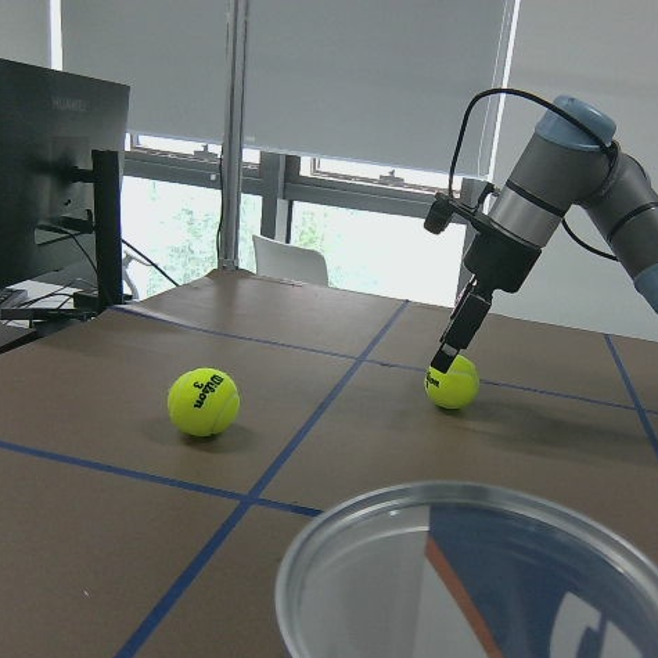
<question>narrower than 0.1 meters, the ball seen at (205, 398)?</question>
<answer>Yes.</answer>
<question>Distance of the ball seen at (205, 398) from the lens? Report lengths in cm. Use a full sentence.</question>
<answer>The estimated depth of the ball seen at (205, 398) from the camera is 62.4 centimeters.</answer>
